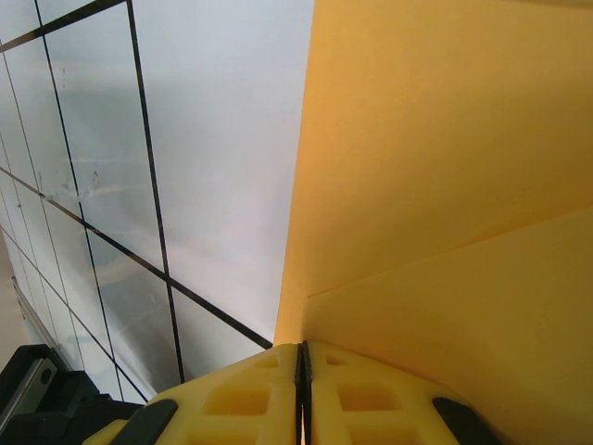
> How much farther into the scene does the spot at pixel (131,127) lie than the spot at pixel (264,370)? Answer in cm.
~6.1 cm.
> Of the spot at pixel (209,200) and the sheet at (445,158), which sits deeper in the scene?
The spot at pixel (209,200).
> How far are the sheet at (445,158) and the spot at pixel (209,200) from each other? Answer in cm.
~7.2 cm.
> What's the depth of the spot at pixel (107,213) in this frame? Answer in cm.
~17.8 cm.
